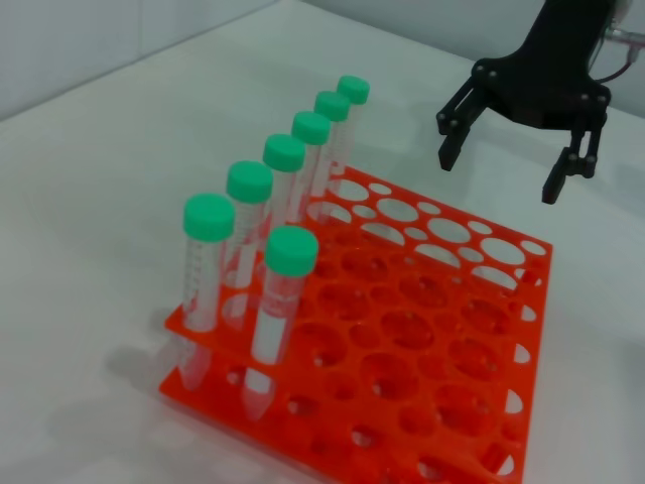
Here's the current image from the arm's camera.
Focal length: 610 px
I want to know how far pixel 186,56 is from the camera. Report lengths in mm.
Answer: approx. 655 mm
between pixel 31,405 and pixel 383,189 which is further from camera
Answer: pixel 383,189
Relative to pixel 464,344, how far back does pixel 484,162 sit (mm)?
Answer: approx. 292 mm
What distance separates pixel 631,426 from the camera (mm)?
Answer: approx. 371 mm
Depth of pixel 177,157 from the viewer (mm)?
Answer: approx. 497 mm
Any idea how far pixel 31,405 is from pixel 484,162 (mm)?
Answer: approx. 464 mm
